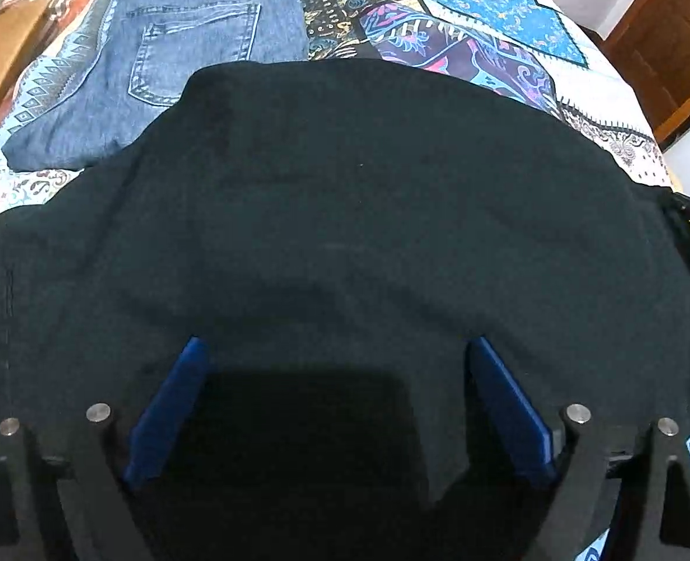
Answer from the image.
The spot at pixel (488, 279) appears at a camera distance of 0.129 m.
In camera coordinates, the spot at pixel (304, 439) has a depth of 0.107 m.
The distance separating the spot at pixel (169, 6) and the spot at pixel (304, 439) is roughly 0.395 m.
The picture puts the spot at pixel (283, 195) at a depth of 0.126 m.
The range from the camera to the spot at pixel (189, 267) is 0.119 m.
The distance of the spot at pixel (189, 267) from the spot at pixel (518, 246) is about 0.128 m.
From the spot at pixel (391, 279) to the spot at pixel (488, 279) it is 0.039 m.
